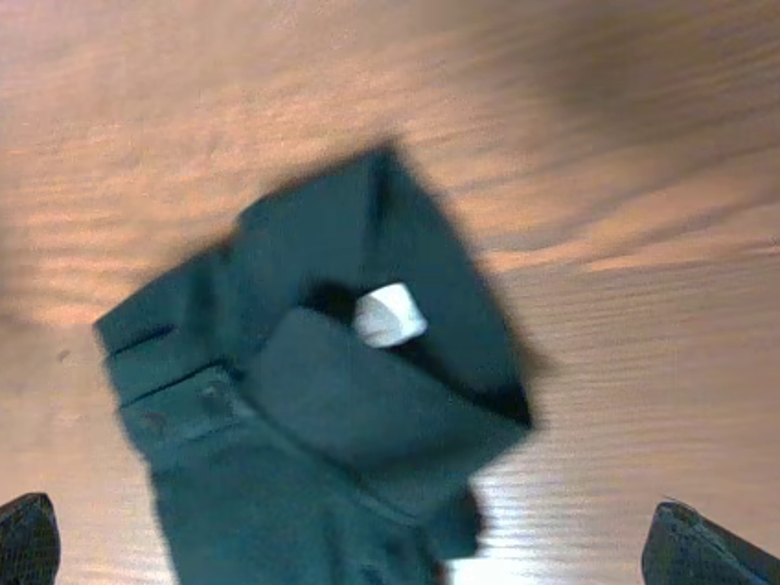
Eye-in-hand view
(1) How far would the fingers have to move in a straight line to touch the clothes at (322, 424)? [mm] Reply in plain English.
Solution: The Euclidean distance from the gripper fingertips to the clothes is 179 mm.
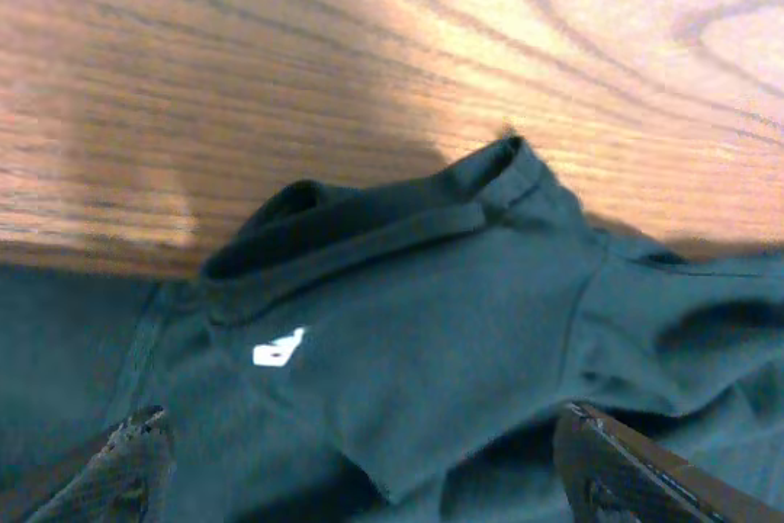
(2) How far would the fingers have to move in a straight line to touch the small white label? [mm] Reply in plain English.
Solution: The Euclidean distance from the gripper fingertips to the small white label is 67 mm.
